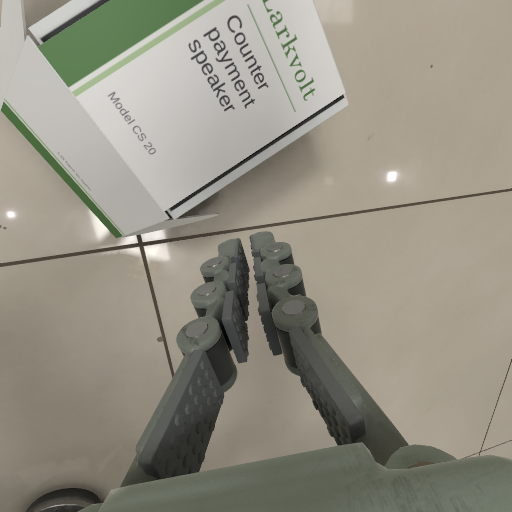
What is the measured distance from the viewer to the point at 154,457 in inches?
2.39

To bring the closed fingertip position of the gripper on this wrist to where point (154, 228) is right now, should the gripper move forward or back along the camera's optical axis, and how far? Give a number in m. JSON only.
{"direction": "forward", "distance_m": 0.094}

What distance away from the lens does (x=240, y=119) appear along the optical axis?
189 millimetres

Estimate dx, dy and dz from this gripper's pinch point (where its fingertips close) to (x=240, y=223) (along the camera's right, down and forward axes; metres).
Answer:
(-0.014, -0.041, 0.157)

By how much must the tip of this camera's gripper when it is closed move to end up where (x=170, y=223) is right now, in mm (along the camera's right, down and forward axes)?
(-67, -33, 83)

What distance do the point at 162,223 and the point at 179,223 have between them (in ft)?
0.114

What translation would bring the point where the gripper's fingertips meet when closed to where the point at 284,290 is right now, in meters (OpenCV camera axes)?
(0.014, 0.007, -0.044)

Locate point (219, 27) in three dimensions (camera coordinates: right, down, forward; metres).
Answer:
(-0.022, -0.136, 0.168)

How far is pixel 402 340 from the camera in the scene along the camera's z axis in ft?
1.441

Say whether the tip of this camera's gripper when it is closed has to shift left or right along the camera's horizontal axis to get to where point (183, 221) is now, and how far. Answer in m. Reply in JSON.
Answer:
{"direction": "left", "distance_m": 0.059}

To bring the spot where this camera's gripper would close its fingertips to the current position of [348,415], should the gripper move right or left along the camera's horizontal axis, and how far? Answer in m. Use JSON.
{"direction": "right", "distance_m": 0.022}

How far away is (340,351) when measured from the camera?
16.30 inches

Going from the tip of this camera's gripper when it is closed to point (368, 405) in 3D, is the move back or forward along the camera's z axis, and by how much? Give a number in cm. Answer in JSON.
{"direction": "back", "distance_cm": 8.5}

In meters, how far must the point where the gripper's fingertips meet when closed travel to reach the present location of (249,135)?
0.099

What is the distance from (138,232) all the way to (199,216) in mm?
59

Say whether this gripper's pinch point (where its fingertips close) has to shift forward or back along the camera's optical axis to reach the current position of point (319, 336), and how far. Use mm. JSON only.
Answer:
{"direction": "back", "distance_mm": 63}

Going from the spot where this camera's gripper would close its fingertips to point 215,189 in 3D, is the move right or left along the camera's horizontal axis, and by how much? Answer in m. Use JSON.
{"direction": "left", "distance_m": 0.026}

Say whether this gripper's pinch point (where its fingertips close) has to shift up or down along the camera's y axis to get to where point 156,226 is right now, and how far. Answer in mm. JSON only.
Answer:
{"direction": "up", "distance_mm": 30}

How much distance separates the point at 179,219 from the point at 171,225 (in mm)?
39

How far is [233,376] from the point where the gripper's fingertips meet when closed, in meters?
0.062
